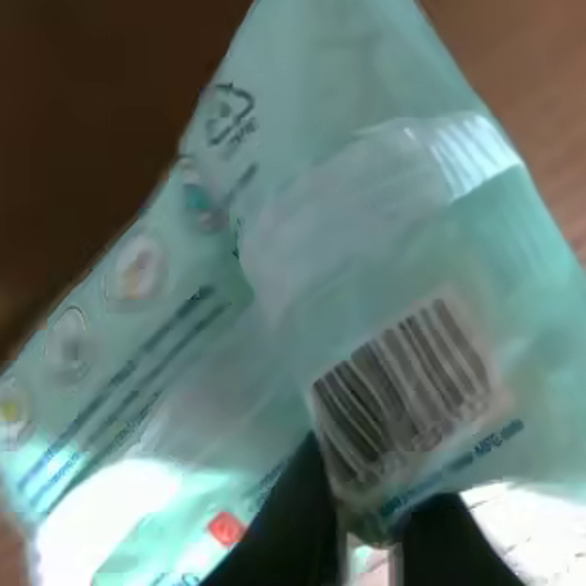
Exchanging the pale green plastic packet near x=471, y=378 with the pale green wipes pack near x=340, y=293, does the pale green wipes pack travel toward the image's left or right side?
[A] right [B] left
A
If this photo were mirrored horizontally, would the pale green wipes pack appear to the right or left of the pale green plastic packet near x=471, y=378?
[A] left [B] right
B
